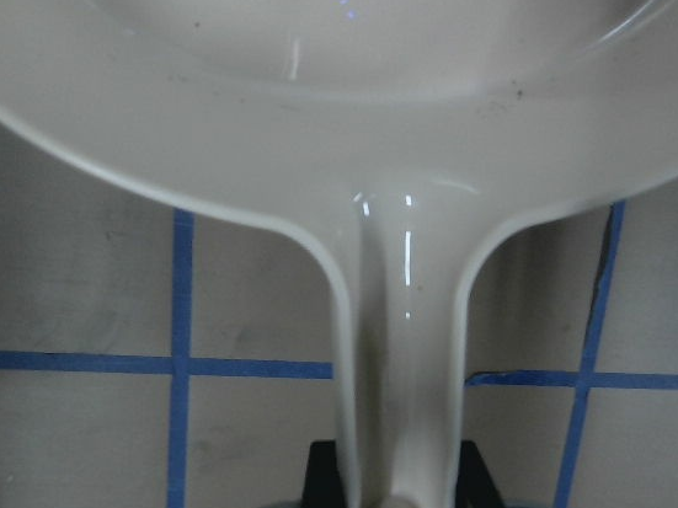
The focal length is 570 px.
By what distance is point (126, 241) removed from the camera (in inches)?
11.39

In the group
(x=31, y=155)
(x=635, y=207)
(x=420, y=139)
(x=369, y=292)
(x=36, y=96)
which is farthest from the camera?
(x=635, y=207)

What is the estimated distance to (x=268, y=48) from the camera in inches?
6.63

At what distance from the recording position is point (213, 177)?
0.14m

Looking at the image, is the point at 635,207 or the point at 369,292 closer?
the point at 369,292

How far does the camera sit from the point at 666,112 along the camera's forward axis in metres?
0.14

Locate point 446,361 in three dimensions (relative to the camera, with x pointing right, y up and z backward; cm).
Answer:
(4.5, -4.5, -23.6)

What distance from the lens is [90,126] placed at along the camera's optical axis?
124 mm

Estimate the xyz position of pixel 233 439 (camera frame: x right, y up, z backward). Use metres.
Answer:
(-0.059, -0.104, -0.318)

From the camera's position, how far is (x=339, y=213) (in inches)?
5.75

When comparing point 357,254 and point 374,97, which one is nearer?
point 357,254

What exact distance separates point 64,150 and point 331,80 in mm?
84

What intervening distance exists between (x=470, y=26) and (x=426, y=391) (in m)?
0.11

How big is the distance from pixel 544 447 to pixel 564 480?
2.9 cm

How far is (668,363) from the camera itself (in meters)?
0.34

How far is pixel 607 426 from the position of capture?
0.35 m

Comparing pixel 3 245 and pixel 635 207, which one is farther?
pixel 635 207

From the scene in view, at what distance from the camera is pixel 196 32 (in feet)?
0.53

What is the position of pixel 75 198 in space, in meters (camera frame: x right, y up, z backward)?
(-0.128, 0.027, -0.282)

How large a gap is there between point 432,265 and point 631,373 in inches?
10.31

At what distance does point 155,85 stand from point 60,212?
0.16 meters

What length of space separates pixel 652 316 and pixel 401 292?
261 mm

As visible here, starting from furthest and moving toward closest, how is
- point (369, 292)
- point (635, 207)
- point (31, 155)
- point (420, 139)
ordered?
point (635, 207), point (31, 155), point (420, 139), point (369, 292)
